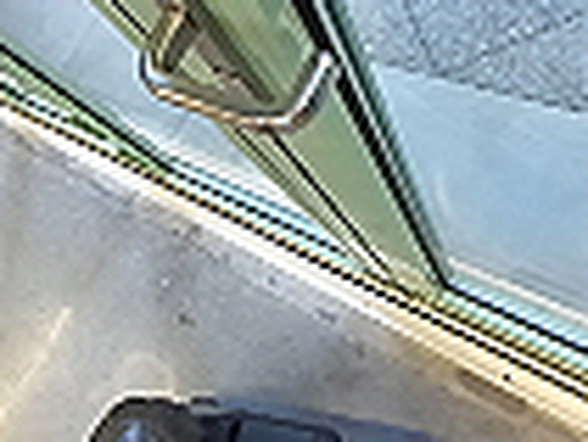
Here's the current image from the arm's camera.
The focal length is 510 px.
By my estimate, point (417, 349) is 1.2 m from the camera.
By my estimate, point (422, 86) is 1.1 m from the camera.
By my estimate, point (288, 226) is 1.4 m from the camera.
By my estimate, point (501, 25) is 1.1 m from the camera.
By my estimate, point (260, 349) is 1.4 m from the camera.
By my estimate, point (478, 338) is 1.2 m from the camera.
